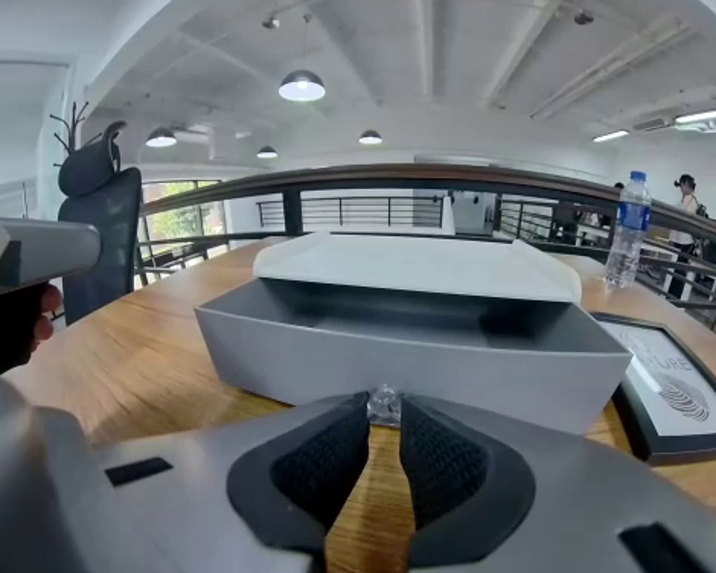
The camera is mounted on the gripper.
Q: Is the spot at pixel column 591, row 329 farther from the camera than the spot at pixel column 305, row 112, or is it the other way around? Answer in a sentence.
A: Between the spot at pixel column 305, row 112 and the spot at pixel column 591, row 329, the one that lies farther from the camera is the spot at pixel column 305, row 112.
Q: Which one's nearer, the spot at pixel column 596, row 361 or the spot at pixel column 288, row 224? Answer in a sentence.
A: Weighing the spot at pixel column 596, row 361 against the spot at pixel column 288, row 224 for camera distance, the nearer is the spot at pixel column 596, row 361.
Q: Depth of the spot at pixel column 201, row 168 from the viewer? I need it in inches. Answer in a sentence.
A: Seen from the camera, the spot at pixel column 201, row 168 lies at a depth of 189.4in.
